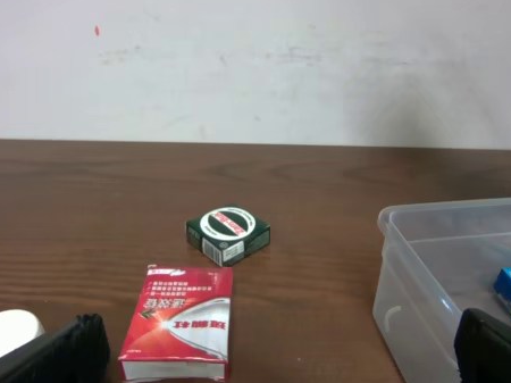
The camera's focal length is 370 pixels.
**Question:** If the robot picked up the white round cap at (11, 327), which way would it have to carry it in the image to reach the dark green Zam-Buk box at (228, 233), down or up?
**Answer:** Up

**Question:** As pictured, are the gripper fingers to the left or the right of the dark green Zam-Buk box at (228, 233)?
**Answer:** Right

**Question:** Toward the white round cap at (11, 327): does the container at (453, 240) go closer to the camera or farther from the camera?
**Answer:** Closer

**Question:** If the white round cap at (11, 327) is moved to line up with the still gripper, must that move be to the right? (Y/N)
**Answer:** Y

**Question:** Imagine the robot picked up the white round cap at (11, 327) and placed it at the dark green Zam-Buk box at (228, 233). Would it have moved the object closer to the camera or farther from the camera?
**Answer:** Farther

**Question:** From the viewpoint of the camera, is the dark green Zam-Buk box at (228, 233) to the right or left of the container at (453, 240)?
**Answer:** Left

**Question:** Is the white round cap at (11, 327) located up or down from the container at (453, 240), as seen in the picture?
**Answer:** Down

